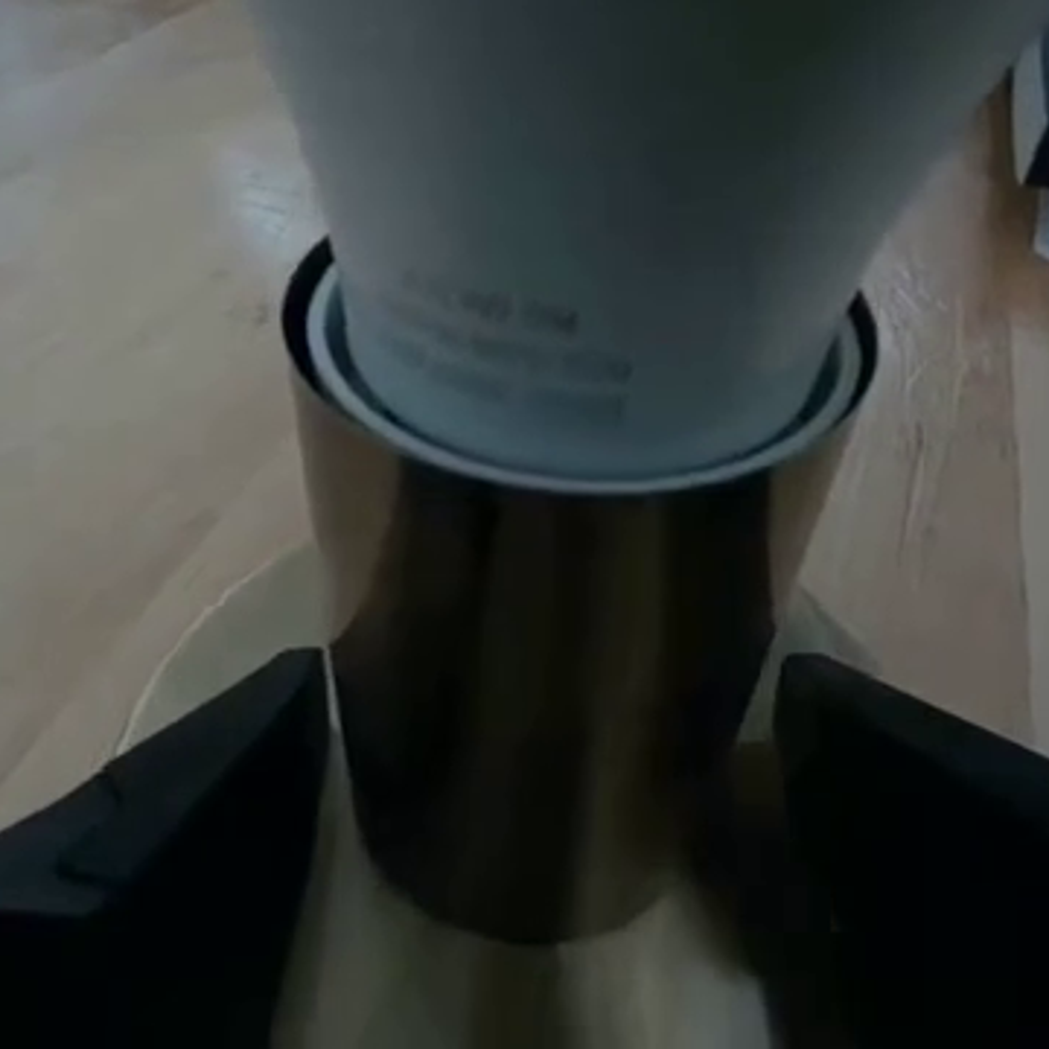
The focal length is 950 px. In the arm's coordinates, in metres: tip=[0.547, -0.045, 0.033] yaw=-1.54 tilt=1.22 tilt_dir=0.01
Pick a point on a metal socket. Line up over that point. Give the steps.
Metal socket: at (546, 700)
Spot straight below the gripper: (532, 819)
Offset right in the picture: about -0.004 m
Offset up in the picture: about -0.018 m (measured parallel to the ground, though from here the point appears above the landing spot)
Picture right, in the arm's axes = (cos(yaw), sin(yaw)) = (cos(-1.54), sin(-1.54)) = (0.031, -1.000)
Picture up, in the arm's axes = (-sin(yaw), cos(yaw)) = (1.000, 0.031)
Move = offset right * picture right + offset up * picture up = -0.004 * (0.031, -1.000) + (-0.018) * (1.000, 0.031) = (-0.018, 0.003) m
Goal = tip + move = (0.547, -0.045) + (-0.018, 0.003) = (0.529, -0.042) m
Length of the move = sqrt((-0.018)^2 + 0.003^2) = 0.018 m
Lined up before the move (within 0.02 m)? 0.018 < 0.02, so yes
